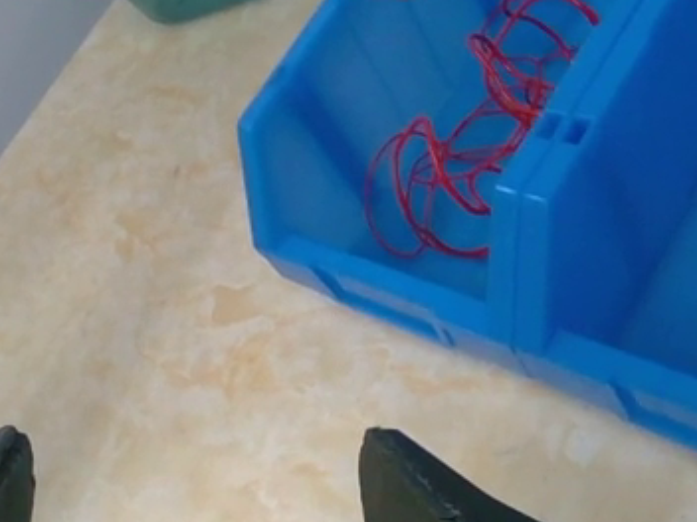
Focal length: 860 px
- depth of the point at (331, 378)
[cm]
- About 44.9 centimetres
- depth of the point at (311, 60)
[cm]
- About 42.1 centimetres
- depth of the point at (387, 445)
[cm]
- About 13.3 centimetres
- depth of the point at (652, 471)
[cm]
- About 36.1 centimetres
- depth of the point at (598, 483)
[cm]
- About 36.6 centimetres
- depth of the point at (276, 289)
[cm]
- About 49.7 centimetres
